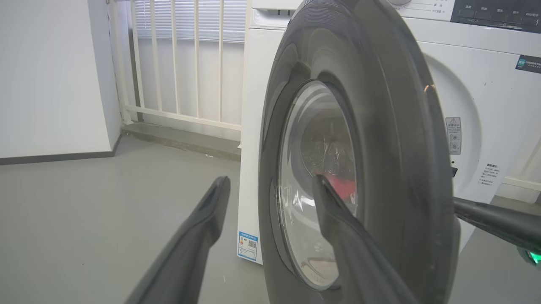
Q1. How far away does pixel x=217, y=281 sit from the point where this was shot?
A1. In this image, the depth of pixel x=217, y=281 is roughly 0.63 meters.

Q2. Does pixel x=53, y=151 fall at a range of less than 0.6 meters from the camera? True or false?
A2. False.

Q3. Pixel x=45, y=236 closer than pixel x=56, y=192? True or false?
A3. True.

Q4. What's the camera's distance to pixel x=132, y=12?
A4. From where the picture was taken, pixel x=132, y=12 is about 1.26 meters away.

